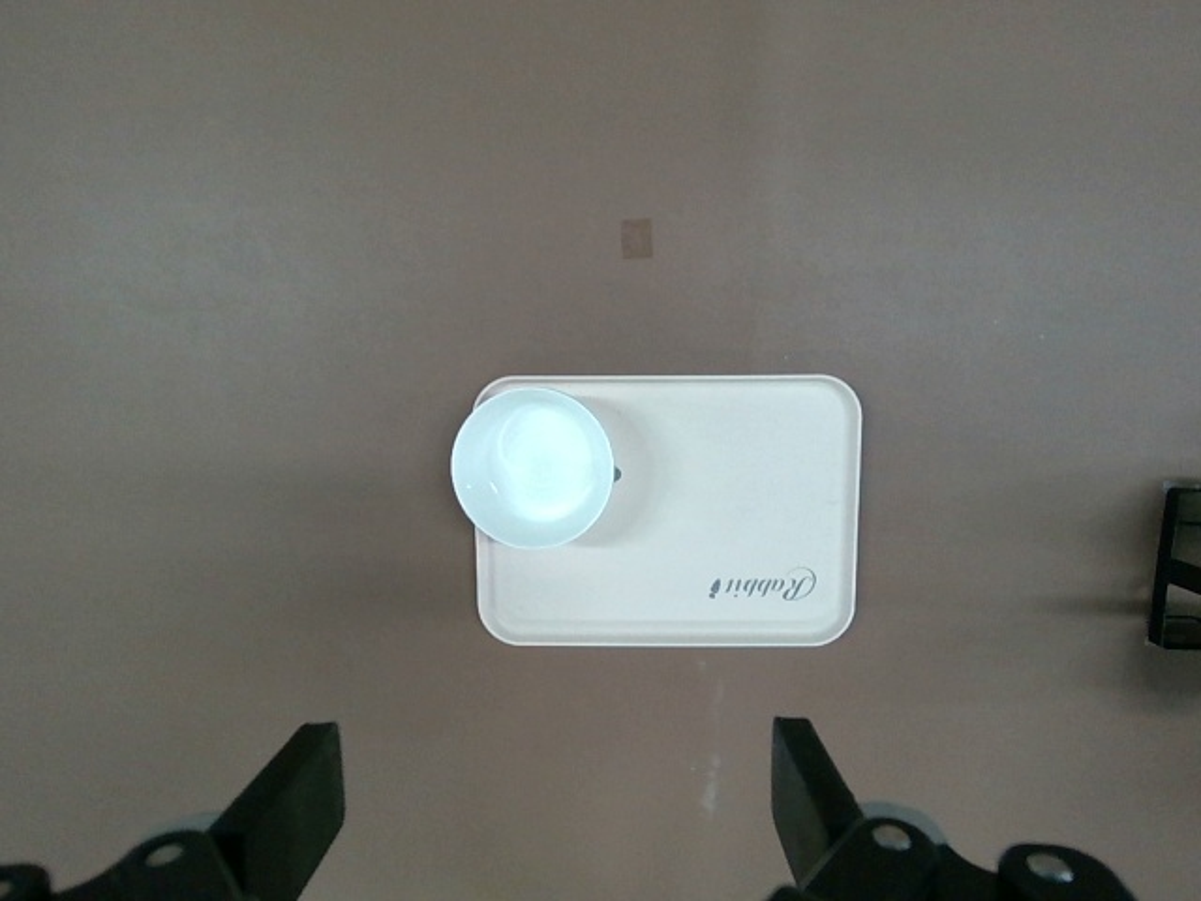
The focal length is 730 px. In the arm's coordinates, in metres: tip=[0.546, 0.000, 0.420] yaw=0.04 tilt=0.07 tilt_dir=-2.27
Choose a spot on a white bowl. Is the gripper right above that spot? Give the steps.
White bowl: at (532, 458)
Going straight down, the gripper lands at: (618, 462)
Offset right in the picture ≈ -0.066 m
Offset up in the picture ≈ 0.007 m
Picture right, in the arm's axes = (cos(yaw), sin(yaw)) = (cos(0.04), sin(0.04)) = (0.999, 0.040)
Picture up, in the arm's axes = (-sin(yaw), cos(yaw)) = (-0.040, 0.999)
Move = offset right * picture right + offset up * picture up = -0.066 * (0.999, 0.040) + 0.007 * (-0.040, 0.999) = (-0.066, 0.004) m
Goal = tip + move = (0.546, 0.000) + (-0.066, 0.004) = (0.480, 0.004) m
Distance to move = sqrt((-0.066)^2 + 0.004^2) = 0.066 m
Lined up (within 0.02 m)? 0.066 >= 0.02, so no
